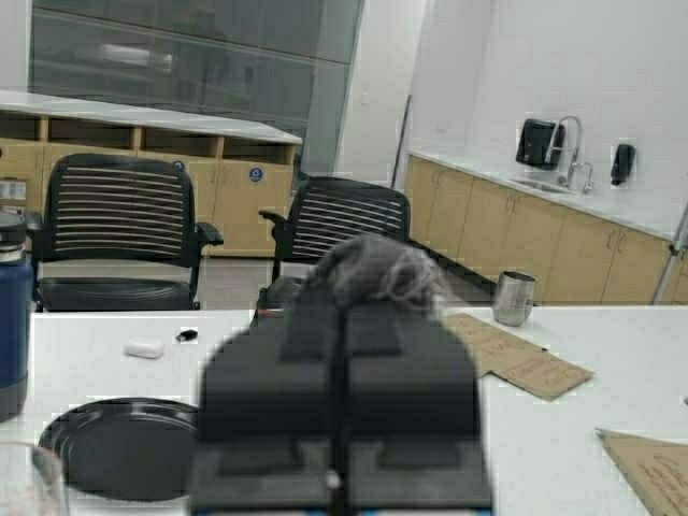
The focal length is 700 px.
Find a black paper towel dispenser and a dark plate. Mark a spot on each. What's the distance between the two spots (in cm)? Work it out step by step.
Black paper towel dispenser: pixel (535, 134), depth ≈ 427.4 cm
Dark plate: pixel (125, 448), depth ≈ 79.5 cm
Offset across the image ≈ 156.4 cm
Depth offset = 427.4 - 79.5 = 347.9 cm
Straight-line distance = √(offset across the image² + depth offset²) = √(156.4² + 347.9²) = 381.4 cm
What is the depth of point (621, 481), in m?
0.91
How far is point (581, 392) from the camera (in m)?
1.17
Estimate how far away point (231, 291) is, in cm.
383.2
